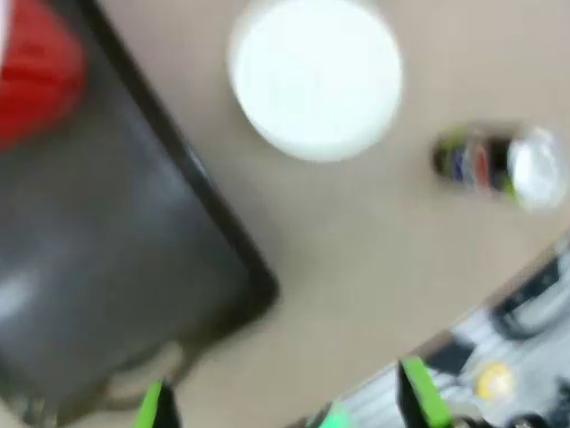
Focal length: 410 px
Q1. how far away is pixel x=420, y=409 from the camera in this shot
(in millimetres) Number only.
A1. 100

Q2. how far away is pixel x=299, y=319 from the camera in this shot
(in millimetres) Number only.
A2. 339

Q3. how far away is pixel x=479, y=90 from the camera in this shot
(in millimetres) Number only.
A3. 314

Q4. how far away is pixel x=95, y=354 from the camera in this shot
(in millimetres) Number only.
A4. 297

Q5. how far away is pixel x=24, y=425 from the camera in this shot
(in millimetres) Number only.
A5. 296

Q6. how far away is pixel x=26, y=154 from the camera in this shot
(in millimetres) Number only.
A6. 260

